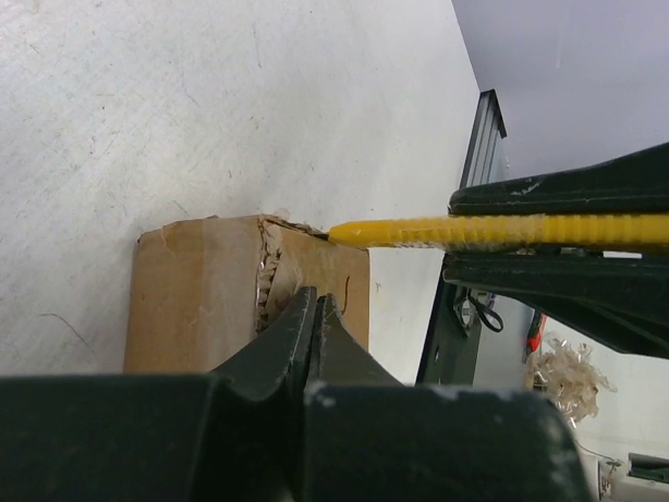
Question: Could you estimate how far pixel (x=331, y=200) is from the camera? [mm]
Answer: 295 millimeters

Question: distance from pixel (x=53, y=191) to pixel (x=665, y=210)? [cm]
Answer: 19.0 centimeters

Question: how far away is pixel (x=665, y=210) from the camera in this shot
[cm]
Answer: 11.0 centimeters

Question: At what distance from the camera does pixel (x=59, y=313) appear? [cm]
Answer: 14.9 centimeters

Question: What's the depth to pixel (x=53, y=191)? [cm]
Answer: 15.0 centimeters

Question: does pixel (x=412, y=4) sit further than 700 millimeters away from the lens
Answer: No

